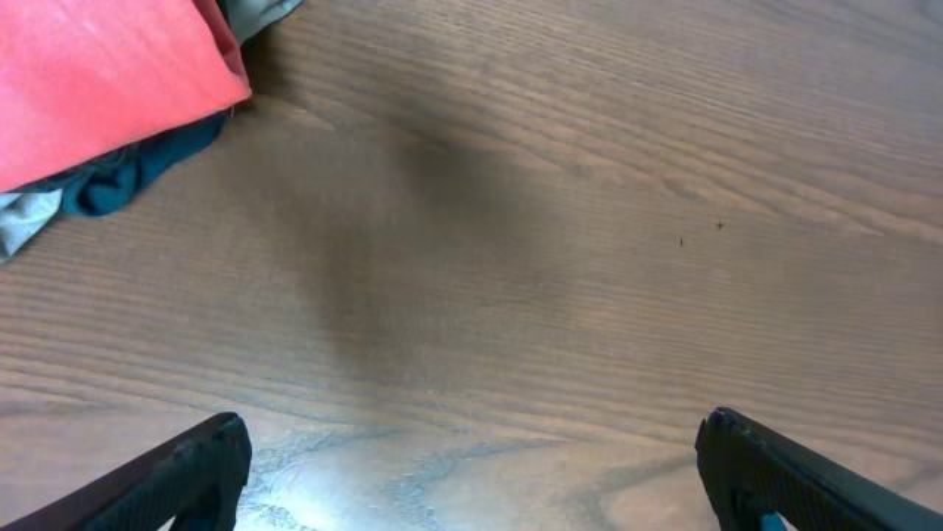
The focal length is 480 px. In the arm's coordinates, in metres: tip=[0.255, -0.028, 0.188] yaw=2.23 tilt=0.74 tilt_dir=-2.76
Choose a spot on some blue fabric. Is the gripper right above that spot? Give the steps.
Blue fabric: pixel (103, 183)
Going straight down, the gripper lands at: (391, 403)
Offset right in the image ≈ -0.158 m
Offset up in the image ≈ 0.111 m
Image right, in the arm's axes = (cos(yaw), sin(yaw)) = (cos(2.23), sin(2.23)) = (-0.612, 0.790)
Image up, in the arm's axes = (-sin(yaw), cos(yaw)) = (-0.790, -0.612)
Move = offset right × image right + offset up × image up = -0.158 × (-0.612, 0.790) + 0.111 × (-0.790, -0.612) = (0.009, -0.193) m
New position = tip + move = (0.255, -0.028) + (0.009, -0.193) = (0.264, -0.221) m
Length of the move = √(0.009² + (-0.193)²) = 0.193 m
Lined up (within 0.02 m)? 0.193 ≥ 0.02, so no
